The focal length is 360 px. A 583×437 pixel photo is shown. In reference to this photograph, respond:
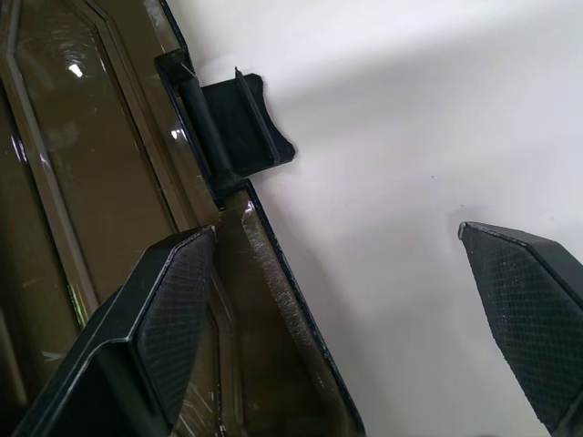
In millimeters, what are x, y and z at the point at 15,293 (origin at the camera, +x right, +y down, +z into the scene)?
(-70, 19, 92)

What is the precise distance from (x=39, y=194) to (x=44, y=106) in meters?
0.028

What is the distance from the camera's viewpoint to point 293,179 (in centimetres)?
11.1

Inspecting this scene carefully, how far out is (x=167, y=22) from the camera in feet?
0.363

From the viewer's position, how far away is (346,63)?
0.123m

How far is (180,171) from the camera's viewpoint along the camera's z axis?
0.343 ft

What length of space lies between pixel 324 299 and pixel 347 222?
0.024 metres

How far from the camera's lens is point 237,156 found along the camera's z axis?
0.108 meters

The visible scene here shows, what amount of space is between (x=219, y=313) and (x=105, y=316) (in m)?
0.038

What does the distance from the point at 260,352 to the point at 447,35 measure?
0.122 meters

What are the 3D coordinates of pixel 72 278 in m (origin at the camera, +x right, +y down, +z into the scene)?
(-0.055, 0.015, 0.092)

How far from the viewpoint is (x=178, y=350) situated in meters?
0.071

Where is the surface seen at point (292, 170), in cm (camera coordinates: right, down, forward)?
(0.2, -1.5, 11.2)

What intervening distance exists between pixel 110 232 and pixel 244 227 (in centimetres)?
3.7

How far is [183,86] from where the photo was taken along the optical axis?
98mm

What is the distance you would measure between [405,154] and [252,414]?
8.8cm

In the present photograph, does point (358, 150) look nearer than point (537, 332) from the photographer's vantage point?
No

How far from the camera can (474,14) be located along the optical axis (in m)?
0.126

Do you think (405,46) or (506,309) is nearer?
(506,309)

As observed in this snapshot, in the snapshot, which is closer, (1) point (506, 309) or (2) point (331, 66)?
(1) point (506, 309)

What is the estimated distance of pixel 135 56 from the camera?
108 mm
